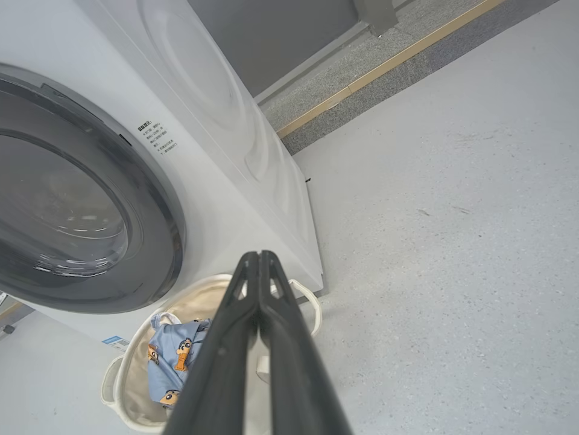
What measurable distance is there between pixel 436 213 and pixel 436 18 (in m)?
0.712

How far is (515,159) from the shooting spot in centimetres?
64.9

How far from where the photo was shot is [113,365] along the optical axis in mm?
582

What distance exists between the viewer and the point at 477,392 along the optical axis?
421mm

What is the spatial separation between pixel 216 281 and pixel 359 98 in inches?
32.22

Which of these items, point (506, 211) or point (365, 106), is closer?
point (506, 211)

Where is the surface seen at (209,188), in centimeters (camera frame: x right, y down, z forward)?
(-12.2, -4.4, 44.0)

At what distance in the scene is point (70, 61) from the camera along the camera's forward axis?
0.308m

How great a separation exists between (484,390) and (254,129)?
597 millimetres

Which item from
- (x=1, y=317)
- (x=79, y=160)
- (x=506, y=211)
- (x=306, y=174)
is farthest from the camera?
(x=1, y=317)

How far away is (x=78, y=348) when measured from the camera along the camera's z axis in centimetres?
109.6

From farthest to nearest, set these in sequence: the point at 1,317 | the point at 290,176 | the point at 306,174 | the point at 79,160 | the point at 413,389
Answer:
the point at 1,317 → the point at 306,174 → the point at 290,176 → the point at 413,389 → the point at 79,160

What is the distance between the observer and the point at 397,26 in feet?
3.429

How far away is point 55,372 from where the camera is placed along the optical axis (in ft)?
3.514

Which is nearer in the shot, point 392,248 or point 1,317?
point 392,248

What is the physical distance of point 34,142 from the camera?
35.9cm

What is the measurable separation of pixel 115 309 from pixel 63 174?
0.301 metres

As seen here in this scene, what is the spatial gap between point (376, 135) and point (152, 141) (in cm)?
76.5

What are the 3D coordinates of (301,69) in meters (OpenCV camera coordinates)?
(0.043, -0.568, 1.144)

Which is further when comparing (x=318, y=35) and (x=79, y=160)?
(x=318, y=35)

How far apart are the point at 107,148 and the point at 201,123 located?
0.450 ft

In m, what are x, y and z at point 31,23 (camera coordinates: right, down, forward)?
(-0.277, -0.210, 0.278)

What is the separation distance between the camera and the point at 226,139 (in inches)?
18.98
